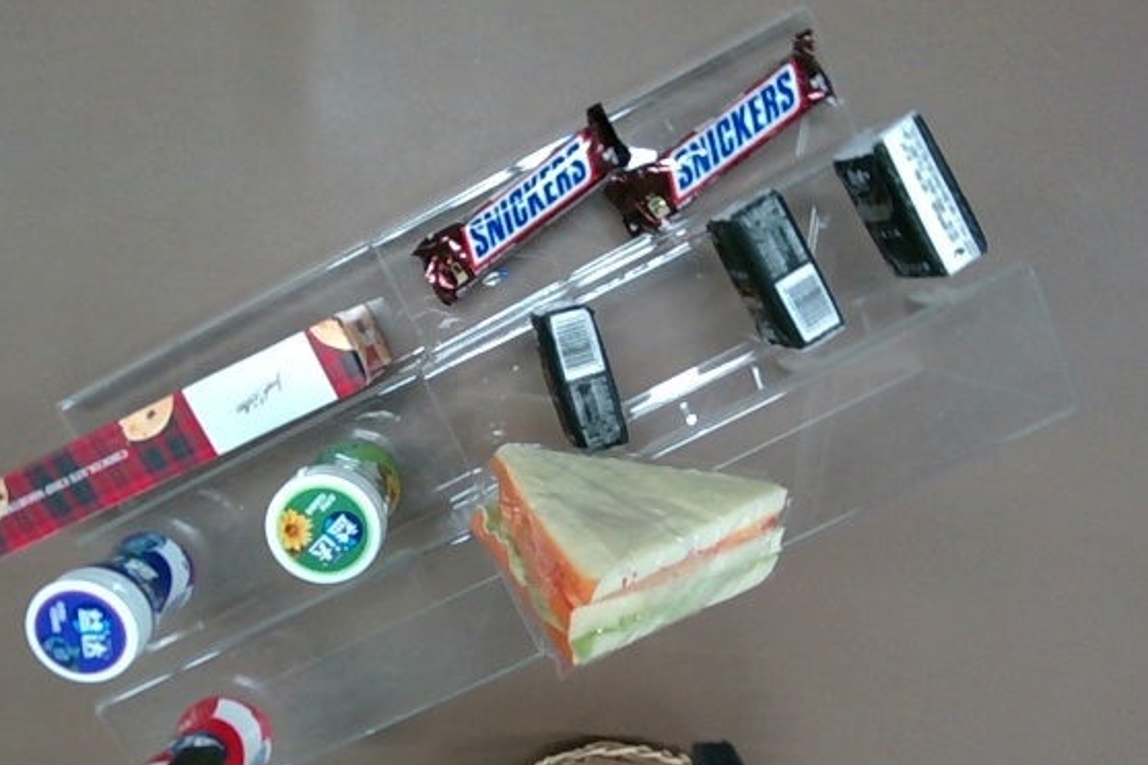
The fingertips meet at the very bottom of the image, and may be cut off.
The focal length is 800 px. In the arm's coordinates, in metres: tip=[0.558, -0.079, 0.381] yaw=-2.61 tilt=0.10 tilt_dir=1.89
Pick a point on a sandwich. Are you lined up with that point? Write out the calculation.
Sandwich: at (615, 549)
Spot straight below the gripper: (504, 496)
Offset right in the image ≈ 0.044 m
Offset up in the image ≈ -0.008 m
Image right, in the arm's axes = (cos(yaw), sin(yaw)) = (cos(-2.61), sin(-2.61)) = (-0.862, -0.507)
Image up, in the arm's axes = (-sin(yaw), cos(yaw)) = (0.507, -0.862)
Move = offset right * image right + offset up * image up = 0.044 * (-0.862, -0.507) + (-0.008) * (0.507, -0.862) = (-0.042, -0.015) m
Goal = tip + move = (0.558, -0.079) + (-0.042, -0.015) = (0.516, -0.094) m
Distance to move = sqrt((-0.042)^2 + (-0.015)^2) = 0.045 m
Lined up (within 0.02 m)? 0.045 >= 0.02, so no
